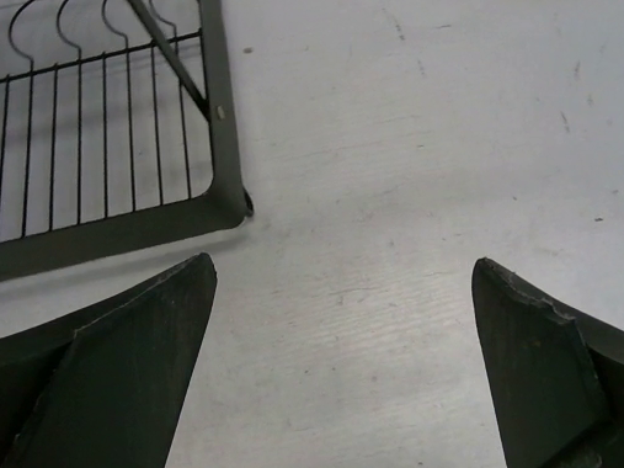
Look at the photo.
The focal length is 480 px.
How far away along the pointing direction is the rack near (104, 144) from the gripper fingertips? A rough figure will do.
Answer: I'd say 0.17 meters.
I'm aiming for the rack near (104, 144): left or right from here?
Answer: Going by the photo, left.
